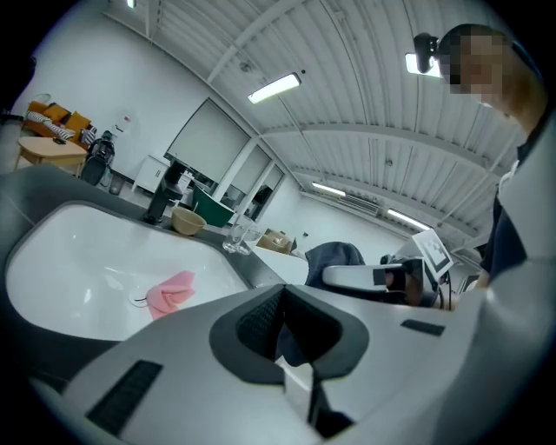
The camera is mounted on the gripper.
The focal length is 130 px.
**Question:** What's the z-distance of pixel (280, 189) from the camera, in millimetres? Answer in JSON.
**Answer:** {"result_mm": 4770}

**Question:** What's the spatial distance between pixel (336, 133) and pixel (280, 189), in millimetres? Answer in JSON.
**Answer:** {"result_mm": 3020}

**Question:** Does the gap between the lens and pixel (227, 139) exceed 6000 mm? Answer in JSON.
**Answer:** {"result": false}

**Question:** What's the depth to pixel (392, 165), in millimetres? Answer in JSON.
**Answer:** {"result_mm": 1907}

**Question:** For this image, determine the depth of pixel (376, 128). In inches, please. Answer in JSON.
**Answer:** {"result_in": 57.0}

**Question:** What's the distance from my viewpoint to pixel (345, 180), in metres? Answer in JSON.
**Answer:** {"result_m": 3.321}

